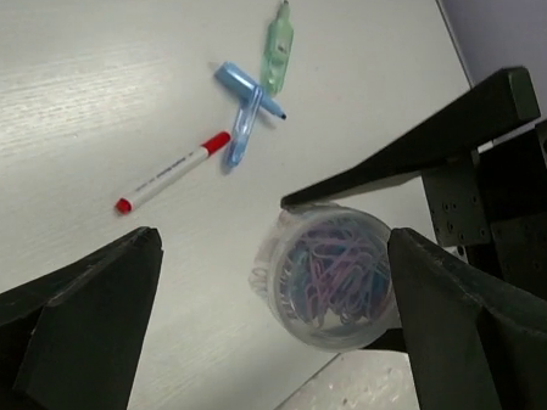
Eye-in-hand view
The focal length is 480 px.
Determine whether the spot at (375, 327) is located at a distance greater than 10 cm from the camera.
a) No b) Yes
b) Yes
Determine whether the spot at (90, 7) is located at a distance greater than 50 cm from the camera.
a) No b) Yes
a) No
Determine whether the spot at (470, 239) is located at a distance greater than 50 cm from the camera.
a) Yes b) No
b) No
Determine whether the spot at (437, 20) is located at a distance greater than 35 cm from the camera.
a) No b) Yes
b) Yes
